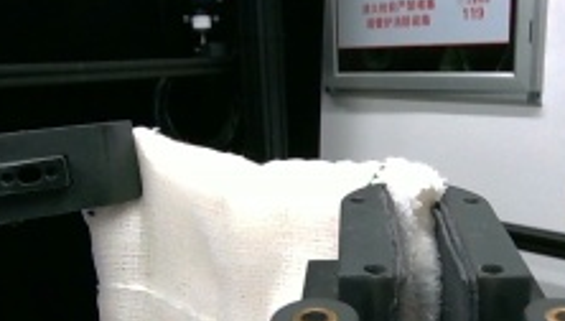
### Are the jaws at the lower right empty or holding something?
Holding something

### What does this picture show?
A white cloth is held up between dark gripper jaws on the right and a dark gripper-like part on the left, with a framed sign on the wall behind.

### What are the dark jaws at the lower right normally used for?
Gripping and holding objects

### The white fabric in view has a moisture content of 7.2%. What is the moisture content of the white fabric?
7.2%

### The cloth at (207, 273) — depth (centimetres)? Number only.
16

